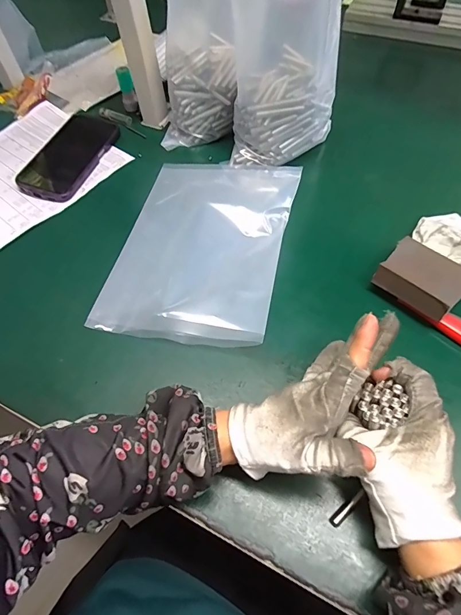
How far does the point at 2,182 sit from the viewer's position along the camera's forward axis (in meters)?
0.527

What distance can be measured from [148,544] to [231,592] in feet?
0.398

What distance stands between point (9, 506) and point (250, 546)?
17.0 centimetres

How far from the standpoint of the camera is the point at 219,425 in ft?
0.915

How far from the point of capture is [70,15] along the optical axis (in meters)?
1.130

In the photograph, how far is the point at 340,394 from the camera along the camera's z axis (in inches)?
10.36

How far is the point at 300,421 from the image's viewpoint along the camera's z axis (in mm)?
260

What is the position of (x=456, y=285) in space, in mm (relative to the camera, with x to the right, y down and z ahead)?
(224, -22, 372)

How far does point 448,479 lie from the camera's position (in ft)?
0.819

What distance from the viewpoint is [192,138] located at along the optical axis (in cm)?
55.9

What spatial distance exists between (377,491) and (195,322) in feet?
0.664

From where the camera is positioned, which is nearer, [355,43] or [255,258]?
[255,258]

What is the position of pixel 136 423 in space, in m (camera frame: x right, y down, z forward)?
(-0.070, 0.085, 0.278)

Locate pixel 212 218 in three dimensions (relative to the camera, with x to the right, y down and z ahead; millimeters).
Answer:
(-21, -106, 447)

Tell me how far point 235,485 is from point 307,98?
0.431 m

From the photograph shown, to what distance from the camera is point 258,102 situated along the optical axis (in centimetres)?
46.0

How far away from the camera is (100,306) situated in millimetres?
406

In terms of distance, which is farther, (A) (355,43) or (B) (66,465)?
(A) (355,43)

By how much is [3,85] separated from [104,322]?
0.590m

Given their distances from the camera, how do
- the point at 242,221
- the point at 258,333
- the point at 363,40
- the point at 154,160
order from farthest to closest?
1. the point at 363,40
2. the point at 154,160
3. the point at 242,221
4. the point at 258,333

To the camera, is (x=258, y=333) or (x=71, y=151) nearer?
(x=258, y=333)

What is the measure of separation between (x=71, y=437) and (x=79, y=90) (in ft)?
2.033

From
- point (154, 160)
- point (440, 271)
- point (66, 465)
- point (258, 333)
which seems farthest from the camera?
point (154, 160)
